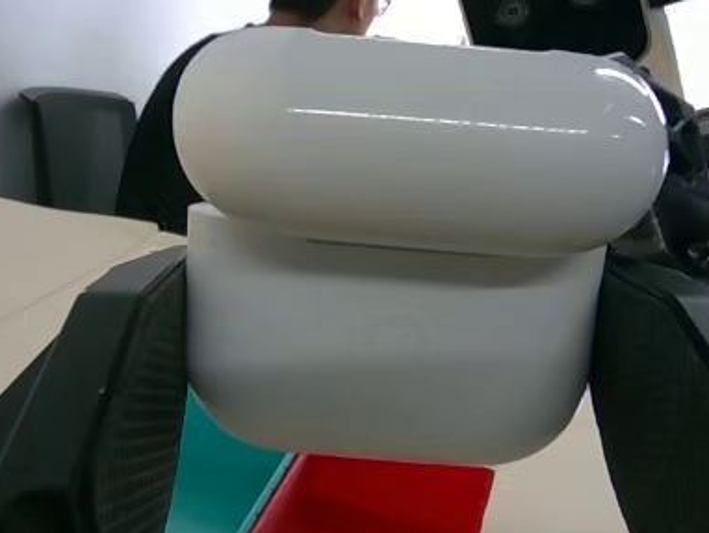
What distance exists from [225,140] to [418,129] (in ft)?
0.065

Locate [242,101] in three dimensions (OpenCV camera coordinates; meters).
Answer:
(-0.012, -0.017, 0.075)

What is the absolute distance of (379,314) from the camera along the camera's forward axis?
86mm

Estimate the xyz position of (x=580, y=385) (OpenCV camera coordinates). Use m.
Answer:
(0.027, 0.014, 0.091)

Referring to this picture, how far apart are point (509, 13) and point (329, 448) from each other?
123 millimetres

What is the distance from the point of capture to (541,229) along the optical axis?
0.078m

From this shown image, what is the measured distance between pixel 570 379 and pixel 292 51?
0.164ft

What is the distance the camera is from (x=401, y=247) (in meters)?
0.084

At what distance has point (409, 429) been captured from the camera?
0.089 meters

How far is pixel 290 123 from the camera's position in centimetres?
7.4

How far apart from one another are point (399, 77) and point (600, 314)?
0.039m

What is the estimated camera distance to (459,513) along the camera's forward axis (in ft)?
0.987

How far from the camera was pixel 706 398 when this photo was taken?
6.8cm

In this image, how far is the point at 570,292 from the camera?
86 millimetres

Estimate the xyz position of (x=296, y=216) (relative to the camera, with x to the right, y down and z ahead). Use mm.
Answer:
(-6, -5, 79)

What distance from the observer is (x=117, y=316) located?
74 millimetres

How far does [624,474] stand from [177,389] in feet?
0.171

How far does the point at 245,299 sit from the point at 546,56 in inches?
1.72
